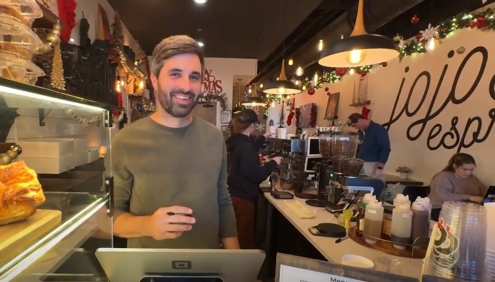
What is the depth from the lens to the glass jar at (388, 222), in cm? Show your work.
Opposite edges: (388, 205), (386, 239)
Actual span across the view: about 20.1 cm
Span in the image = sqrt((388 - 386)^2 + (239 - 205)^2) = 34 px
Focal length: about 320 px
Distance = focal length * actual span / span in the image = 320 * 20.1 / 34 = 189.2 cm
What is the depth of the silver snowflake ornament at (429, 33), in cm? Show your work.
Opposite edges: (419, 32), (438, 32)
Actual span across the view: about 24.3 cm
Span in the image = 438 - 419 = 19 px
Distance = focal length * actual span / span in the image = 320 * 24.3 / 19 = 409.3 cm
